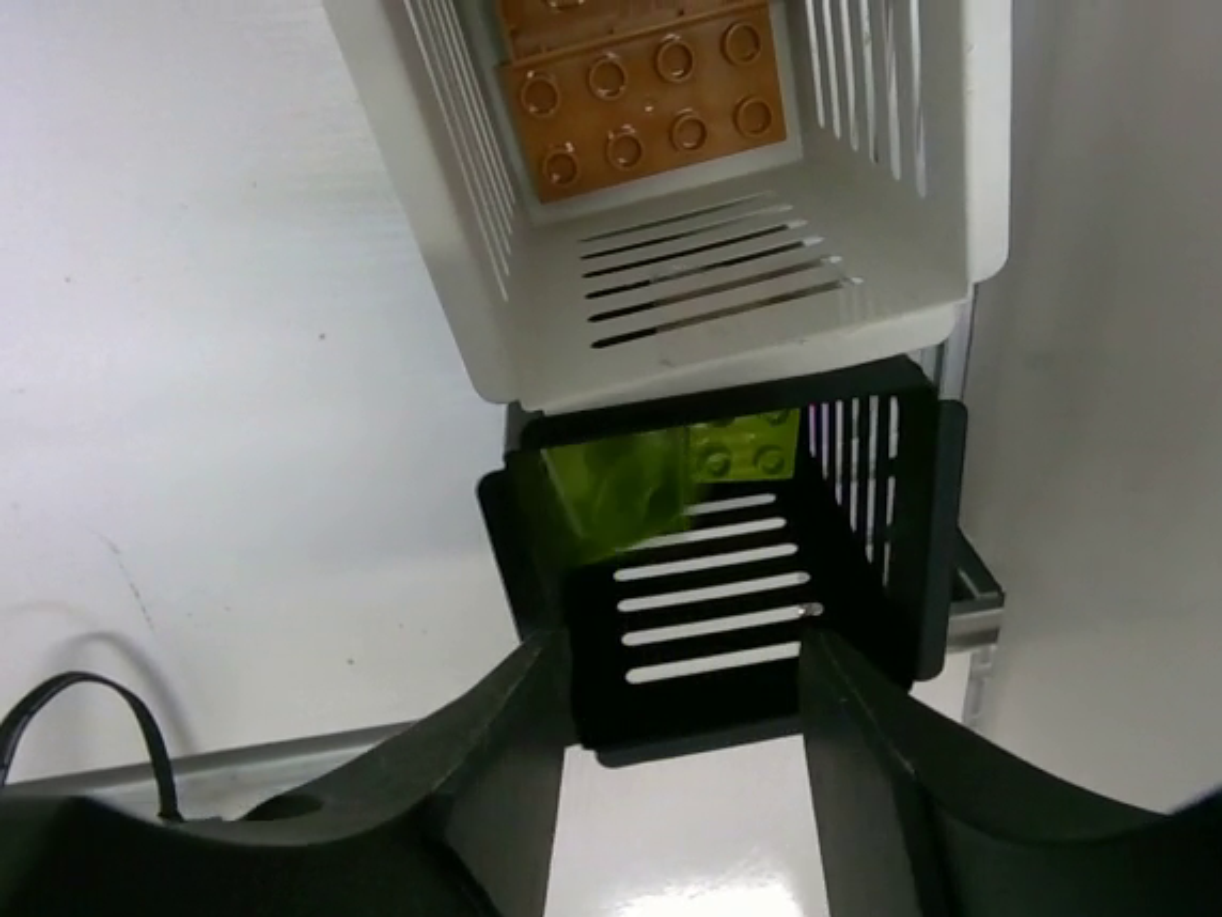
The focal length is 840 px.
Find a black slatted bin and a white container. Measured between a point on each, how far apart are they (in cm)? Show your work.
Black slatted bin: pixel (686, 625), depth ≈ 21.1 cm
White container: pixel (823, 251), depth ≈ 16.5 cm
Offset in the image plane ≈ 8.4 cm
Depth offset = 21.1 − 16.5 = 4.6 cm
Total distance = √(offset in the image plane² + depth offset²) = √(8.4² + 4.6²) = 9.6 cm
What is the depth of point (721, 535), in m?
0.238
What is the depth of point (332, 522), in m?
0.259
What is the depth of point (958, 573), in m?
0.322
